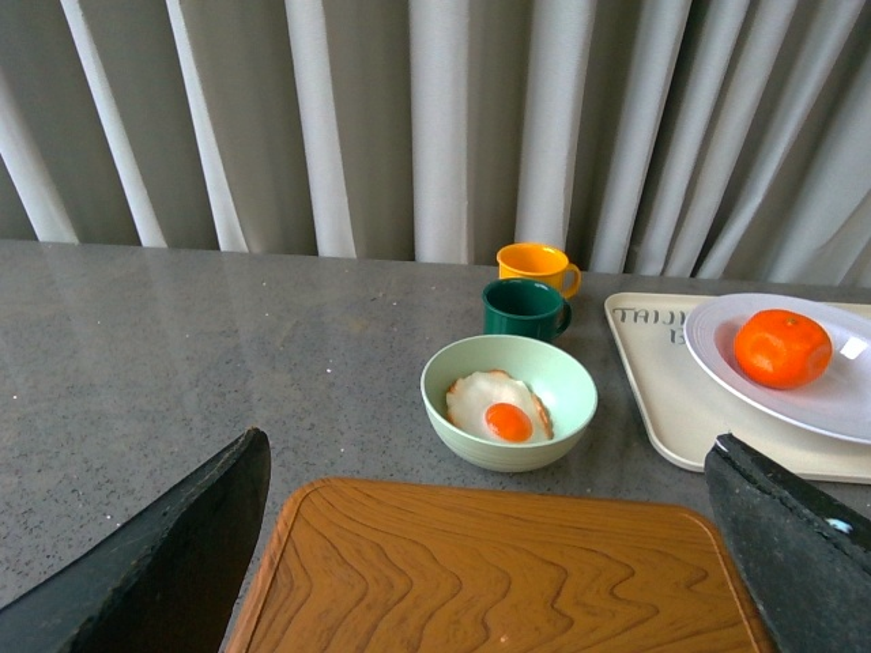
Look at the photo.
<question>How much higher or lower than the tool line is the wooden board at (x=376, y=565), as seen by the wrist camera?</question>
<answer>Down by 21.3 cm.</answer>
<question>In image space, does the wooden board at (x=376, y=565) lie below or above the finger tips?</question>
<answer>Below.</answer>
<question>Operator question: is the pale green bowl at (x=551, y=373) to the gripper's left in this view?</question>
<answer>No.</answer>
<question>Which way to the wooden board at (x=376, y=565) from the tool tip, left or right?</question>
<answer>Left.</answer>
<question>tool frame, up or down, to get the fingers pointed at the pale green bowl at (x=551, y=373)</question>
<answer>Down.</answer>
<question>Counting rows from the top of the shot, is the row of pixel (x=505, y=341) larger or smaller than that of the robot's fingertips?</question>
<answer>Smaller.</answer>
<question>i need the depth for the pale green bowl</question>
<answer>44.7 cm.</answer>
